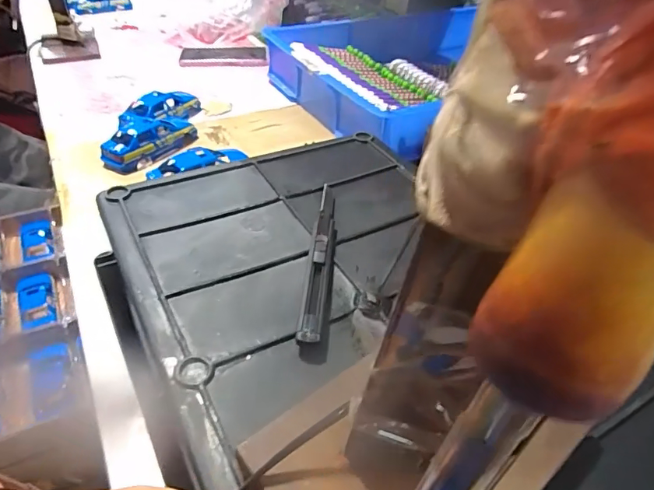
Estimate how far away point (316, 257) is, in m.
0.32
